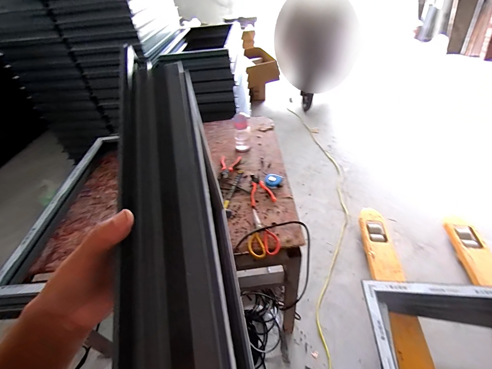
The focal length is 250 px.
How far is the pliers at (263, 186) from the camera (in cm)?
105.6
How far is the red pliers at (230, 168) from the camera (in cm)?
116.6
